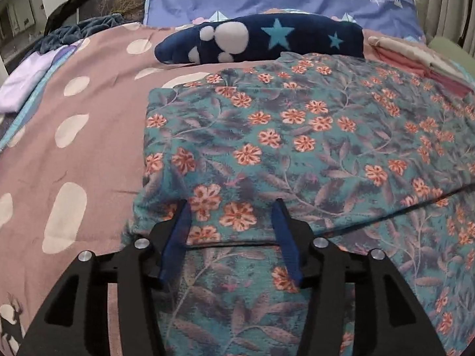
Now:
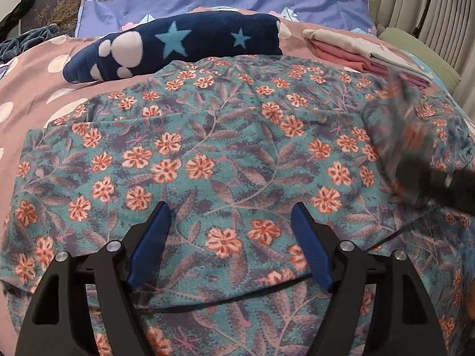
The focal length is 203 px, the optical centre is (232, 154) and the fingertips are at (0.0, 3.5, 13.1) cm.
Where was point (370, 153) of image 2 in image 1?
[439, 135]
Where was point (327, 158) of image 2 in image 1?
[416, 133]
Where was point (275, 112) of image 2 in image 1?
[382, 98]
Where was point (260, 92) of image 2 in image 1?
[364, 84]
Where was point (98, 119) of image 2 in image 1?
[241, 86]
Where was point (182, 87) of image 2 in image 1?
[306, 72]
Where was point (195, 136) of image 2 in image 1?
[336, 105]
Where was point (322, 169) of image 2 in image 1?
[416, 138]
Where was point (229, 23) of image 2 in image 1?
[325, 26]
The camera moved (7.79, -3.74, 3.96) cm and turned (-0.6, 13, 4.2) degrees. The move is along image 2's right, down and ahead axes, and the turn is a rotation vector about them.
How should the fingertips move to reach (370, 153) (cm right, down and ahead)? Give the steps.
Same point in image 1: (439, 135)
Lens distortion: too large to triangulate
Depth by eye ≈ 13.9 cm
Right of the camera ≈ 11.4 cm
Down from the camera ≈ -0.1 cm
From the fingertips = (right, down, depth) - fingertips = (11.4, -0.1, 13.9) - (0.0, 3.5, 13.1) = (11.4, -3.6, 0.8) cm
Would closing now pinch that exact spot? no
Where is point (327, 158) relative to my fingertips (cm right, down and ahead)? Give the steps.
Same point in image 1: (416, 133)
Lens distortion: too large to triangulate
Depth by eye ≈ 13.4 cm
Right of the camera ≈ 6.8 cm
Down from the camera ≈ 0.3 cm
From the fingertips = (right, down, depth) - fingertips = (6.8, 0.3, 13.4) - (0.0, 3.5, 13.1) = (6.8, -3.2, 0.3) cm
Would closing now pinch that exact spot? no
